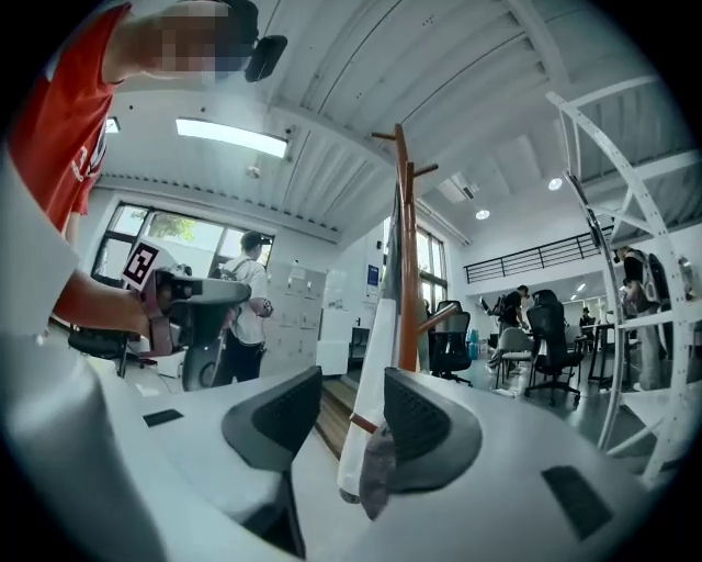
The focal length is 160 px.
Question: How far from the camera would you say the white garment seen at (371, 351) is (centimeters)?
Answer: 30.7 cm

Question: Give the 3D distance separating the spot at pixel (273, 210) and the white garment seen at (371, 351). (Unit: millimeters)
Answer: 3011 mm

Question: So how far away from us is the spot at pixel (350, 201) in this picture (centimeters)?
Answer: 236.2 cm

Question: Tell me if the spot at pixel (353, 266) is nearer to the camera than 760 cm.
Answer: Yes

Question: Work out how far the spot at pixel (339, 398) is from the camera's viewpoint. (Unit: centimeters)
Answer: 177.5 cm

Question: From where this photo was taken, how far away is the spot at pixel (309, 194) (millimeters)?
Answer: 2258 mm

